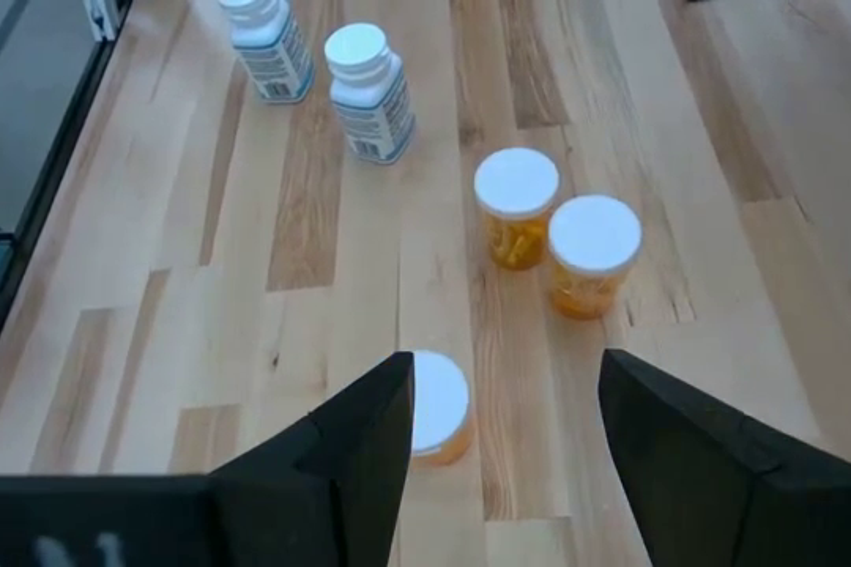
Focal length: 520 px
tip-to-white bottle near column 364, row 63 offset (centimeters) = left 7.0, then up 7.4, then forward 24.4
tip-to-white cap near column 514, row 174 offset (centimeters) = right 1.8, then up 1.6, then forward 18.6
